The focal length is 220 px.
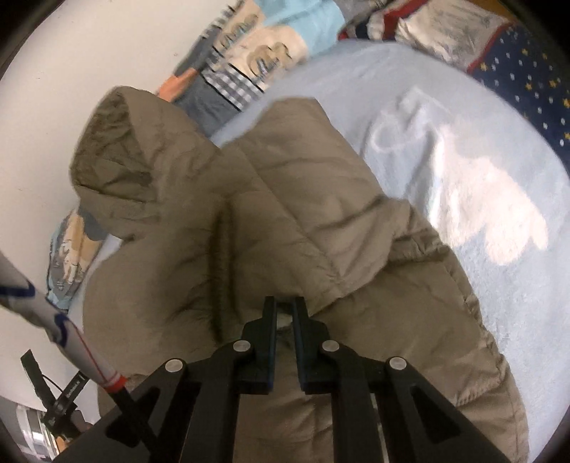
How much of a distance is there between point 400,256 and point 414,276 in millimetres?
18

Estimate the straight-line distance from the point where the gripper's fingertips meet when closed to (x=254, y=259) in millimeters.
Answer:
33

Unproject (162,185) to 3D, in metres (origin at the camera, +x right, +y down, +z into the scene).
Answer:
(-0.165, -0.084, 0.264)

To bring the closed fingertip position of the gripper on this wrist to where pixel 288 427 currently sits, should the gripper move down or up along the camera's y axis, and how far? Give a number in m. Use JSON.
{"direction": "down", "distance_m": 0.069}

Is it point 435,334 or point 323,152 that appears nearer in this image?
point 435,334

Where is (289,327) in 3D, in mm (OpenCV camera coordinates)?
(4, 48, 122)

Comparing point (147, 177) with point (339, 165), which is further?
point (147, 177)

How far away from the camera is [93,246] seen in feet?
1.574

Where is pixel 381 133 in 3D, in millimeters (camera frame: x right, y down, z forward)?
(100, -112, 181)

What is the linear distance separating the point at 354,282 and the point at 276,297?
4.3 centimetres

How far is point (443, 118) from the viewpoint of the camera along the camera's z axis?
15.1cm

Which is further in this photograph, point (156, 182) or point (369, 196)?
point (156, 182)

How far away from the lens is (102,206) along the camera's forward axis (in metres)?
0.286

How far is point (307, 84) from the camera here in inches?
11.63

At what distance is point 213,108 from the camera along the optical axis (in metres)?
0.324

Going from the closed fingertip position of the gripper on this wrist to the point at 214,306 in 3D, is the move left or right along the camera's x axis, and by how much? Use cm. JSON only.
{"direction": "left", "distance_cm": 4.8}

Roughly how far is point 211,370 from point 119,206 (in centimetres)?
36.4

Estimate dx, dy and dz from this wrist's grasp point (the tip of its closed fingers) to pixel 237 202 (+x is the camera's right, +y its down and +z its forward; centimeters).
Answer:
(-3.4, -6.9, 2.9)

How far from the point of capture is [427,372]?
75 millimetres

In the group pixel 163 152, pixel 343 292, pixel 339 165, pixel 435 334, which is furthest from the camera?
pixel 163 152

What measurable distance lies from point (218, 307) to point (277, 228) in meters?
0.068

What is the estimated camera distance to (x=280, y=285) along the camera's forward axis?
120 millimetres

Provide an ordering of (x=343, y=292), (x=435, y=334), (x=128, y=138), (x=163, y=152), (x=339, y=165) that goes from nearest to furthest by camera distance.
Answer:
(x=435, y=334) → (x=343, y=292) → (x=339, y=165) → (x=163, y=152) → (x=128, y=138)

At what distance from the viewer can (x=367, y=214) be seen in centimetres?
12.0

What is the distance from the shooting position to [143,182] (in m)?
0.332

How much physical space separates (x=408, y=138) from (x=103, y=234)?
0.725m

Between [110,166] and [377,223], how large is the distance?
1.447 feet
